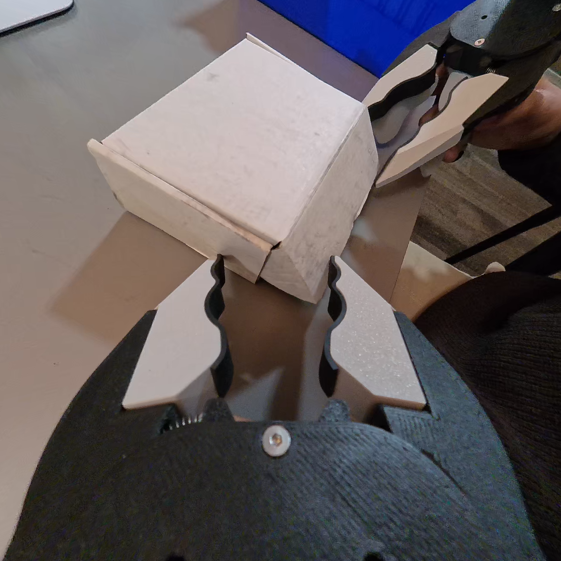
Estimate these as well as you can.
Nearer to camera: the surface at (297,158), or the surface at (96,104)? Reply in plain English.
The surface at (297,158) sits closer.
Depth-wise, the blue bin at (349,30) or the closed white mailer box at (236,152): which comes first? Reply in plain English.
The closed white mailer box is the nearer one.
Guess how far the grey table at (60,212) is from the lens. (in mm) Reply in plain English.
Roughly 153 millimetres.
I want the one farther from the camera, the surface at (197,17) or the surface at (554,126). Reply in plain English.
The surface at (197,17).
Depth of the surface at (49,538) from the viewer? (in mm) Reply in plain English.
I'd say 41 millimetres.
